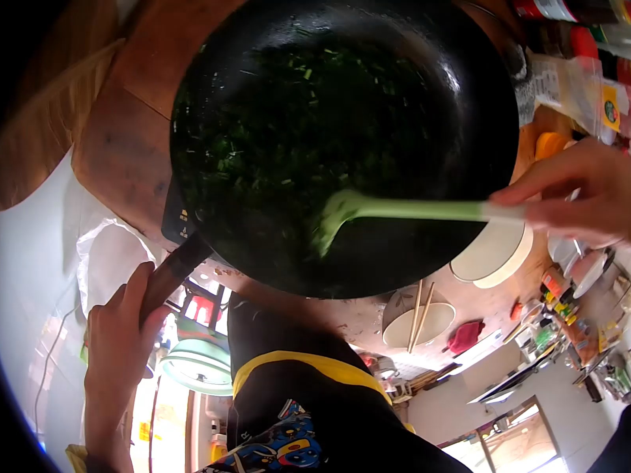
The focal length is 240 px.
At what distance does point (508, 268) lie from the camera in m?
0.466

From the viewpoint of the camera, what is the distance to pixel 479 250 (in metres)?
0.334

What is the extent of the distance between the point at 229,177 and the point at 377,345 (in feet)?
1.829

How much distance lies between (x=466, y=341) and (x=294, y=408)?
0.587m

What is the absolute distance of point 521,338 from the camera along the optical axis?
31.42 inches

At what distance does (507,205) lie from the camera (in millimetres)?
121

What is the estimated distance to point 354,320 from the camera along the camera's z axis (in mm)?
516

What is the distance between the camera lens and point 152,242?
0.358 m

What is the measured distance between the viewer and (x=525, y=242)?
41.0 centimetres

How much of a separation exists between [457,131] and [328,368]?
0.363m

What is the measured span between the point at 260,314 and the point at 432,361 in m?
0.706

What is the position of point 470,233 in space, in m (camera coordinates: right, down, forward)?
(0.150, -0.003, 0.202)

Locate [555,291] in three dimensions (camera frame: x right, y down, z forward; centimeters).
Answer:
(72.4, 17.0, 45.3)

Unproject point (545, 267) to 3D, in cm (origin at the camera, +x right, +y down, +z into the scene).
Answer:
(68.8, 9.4, 48.1)

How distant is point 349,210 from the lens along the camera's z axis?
0.208 meters

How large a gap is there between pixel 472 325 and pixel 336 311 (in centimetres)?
42.5

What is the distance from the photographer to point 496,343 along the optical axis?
2.508ft

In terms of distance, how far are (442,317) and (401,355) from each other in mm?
316
